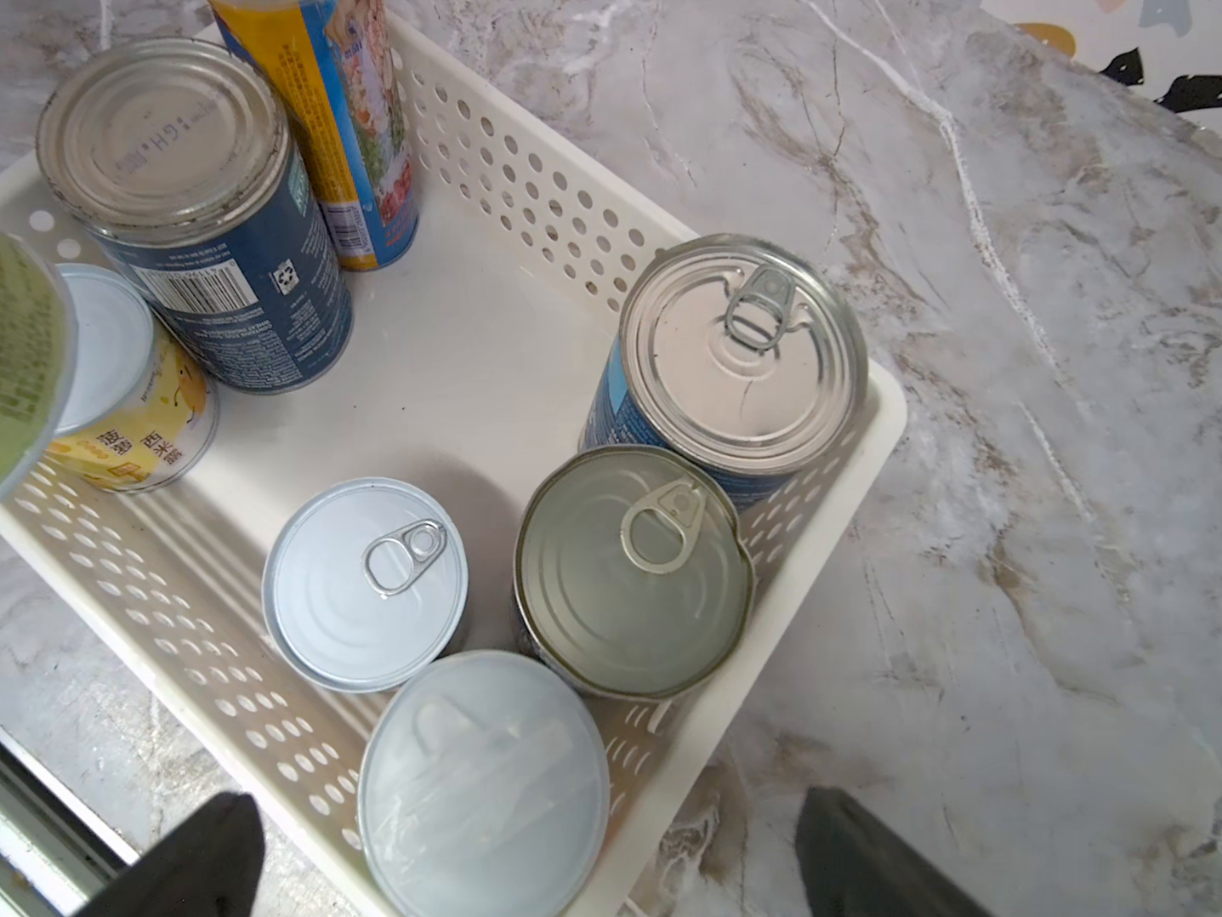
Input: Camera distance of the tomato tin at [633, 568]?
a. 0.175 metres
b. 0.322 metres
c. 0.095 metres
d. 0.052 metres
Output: a
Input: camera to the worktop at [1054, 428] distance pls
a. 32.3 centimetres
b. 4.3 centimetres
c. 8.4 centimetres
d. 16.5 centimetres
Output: a
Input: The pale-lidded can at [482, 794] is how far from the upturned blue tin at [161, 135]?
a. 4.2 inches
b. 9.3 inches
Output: b
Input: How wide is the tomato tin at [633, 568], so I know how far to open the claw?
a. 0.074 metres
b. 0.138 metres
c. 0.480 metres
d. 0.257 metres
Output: a
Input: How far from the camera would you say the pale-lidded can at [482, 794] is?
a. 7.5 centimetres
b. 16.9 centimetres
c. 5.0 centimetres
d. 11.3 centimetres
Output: b
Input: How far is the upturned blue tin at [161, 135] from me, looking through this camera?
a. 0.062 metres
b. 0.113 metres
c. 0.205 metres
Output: c
